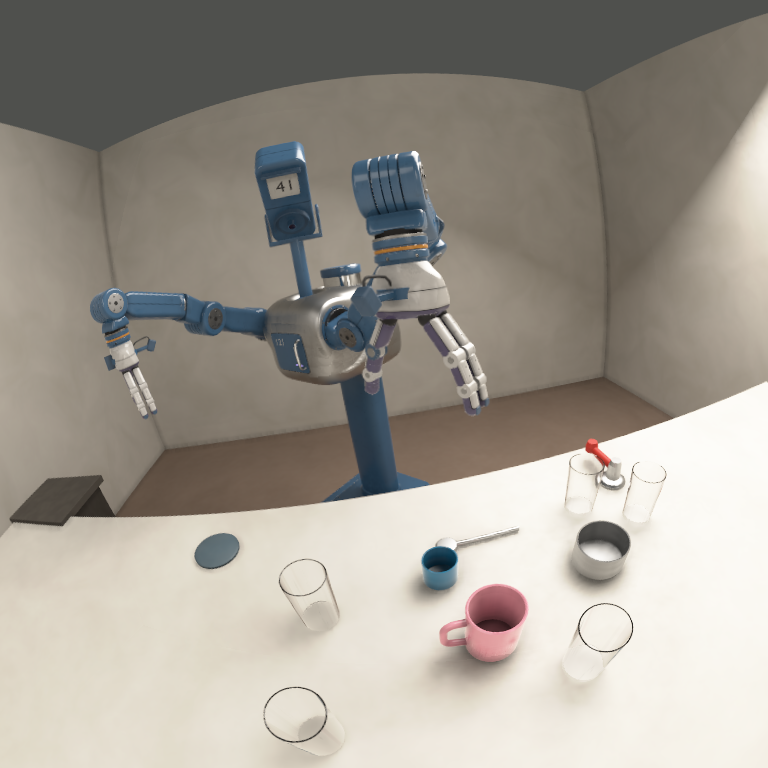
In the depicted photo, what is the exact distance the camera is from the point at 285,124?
1939mm

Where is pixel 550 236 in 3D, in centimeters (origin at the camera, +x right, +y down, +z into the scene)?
(129.2, -114.5, 239.8)

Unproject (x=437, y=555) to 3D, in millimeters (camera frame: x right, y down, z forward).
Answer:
(91, 292, 555)

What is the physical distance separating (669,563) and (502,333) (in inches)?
92.69

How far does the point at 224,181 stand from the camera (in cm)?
203.1

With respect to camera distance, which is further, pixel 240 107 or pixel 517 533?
pixel 240 107

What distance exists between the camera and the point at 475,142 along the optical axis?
210.7 centimetres

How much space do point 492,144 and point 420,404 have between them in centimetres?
208.2

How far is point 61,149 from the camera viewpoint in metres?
1.316

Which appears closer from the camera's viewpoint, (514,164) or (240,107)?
(240,107)

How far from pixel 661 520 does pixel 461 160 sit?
2473 mm

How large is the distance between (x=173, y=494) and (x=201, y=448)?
634mm

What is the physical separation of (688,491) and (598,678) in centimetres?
49.3

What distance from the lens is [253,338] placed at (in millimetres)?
2448

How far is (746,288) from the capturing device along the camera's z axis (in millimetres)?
1209

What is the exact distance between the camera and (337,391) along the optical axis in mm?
2657

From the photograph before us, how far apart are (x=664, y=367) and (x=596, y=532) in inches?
90.94

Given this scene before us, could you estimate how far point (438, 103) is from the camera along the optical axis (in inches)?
77.92

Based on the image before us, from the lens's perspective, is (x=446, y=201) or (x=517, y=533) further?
(x=446, y=201)

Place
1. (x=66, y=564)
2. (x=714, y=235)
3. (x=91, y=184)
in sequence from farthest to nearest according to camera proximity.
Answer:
(x=91, y=184)
(x=714, y=235)
(x=66, y=564)

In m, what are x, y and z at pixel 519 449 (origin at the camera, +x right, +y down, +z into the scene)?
(0.842, 0.407, 2.083)

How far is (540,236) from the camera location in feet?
7.851

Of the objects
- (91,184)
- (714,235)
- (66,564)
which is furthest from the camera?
(91,184)
